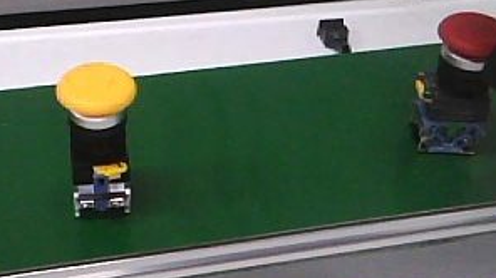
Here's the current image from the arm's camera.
From this photo, how wide is the yellow button near 94,89? Answer in centimeters. Answer: Approximately 3.6 centimetres
